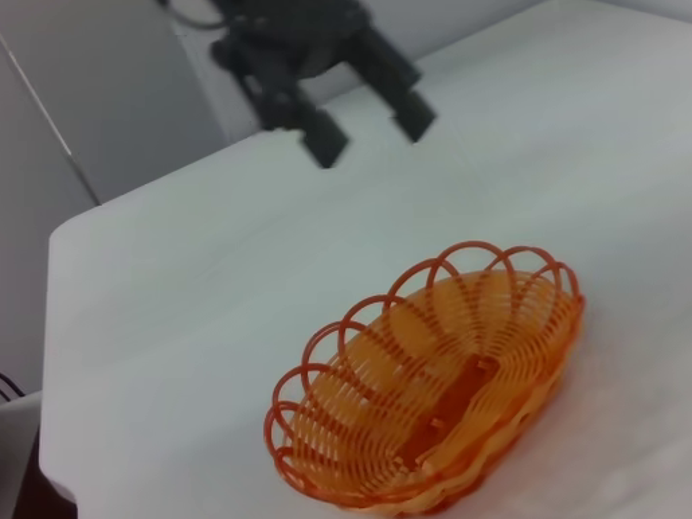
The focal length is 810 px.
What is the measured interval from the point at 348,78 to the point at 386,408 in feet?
1.727

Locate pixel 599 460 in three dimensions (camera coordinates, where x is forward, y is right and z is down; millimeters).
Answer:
(352, 110, 87)

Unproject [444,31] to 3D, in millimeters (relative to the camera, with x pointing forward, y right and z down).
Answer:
(882, 106, -245)

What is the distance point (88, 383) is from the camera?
0.561 m

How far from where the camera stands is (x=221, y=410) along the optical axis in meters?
0.480

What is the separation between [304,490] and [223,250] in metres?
0.318

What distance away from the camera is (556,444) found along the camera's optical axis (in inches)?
14.48

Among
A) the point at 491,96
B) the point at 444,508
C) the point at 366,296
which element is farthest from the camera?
the point at 491,96

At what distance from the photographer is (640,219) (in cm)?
48.7

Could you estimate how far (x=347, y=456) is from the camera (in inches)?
15.75

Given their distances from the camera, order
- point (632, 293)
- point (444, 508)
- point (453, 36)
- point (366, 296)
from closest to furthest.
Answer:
point (444, 508)
point (632, 293)
point (366, 296)
point (453, 36)

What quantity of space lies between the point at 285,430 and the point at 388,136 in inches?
14.70

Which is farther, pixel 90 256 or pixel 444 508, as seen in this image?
pixel 90 256

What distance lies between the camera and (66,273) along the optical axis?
733 millimetres

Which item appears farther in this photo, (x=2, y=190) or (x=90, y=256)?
(x=2, y=190)

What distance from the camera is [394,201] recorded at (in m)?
0.622

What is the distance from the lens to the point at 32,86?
106.4 centimetres

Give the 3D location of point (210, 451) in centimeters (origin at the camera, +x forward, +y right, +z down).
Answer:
(45.3, -7.5, 10.6)

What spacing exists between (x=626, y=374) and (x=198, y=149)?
85.8 centimetres

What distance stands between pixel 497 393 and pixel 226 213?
0.380 m

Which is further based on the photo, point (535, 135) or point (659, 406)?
point (535, 135)

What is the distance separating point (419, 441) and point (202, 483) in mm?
122

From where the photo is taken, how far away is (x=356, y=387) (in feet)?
1.435
